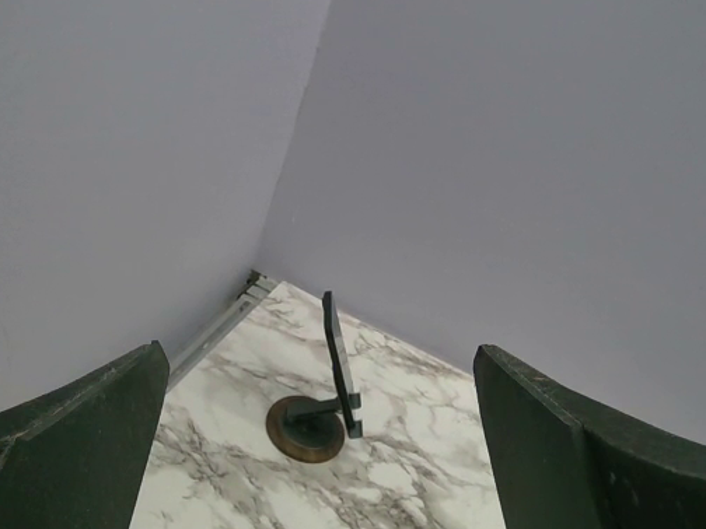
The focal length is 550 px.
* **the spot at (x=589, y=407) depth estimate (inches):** 4
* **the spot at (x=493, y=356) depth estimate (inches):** 5
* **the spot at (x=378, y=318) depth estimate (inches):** 33
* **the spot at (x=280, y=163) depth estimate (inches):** 31
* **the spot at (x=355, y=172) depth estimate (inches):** 30
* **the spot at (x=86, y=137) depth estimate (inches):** 15
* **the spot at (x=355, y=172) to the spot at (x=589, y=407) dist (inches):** 27
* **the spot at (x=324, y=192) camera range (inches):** 31
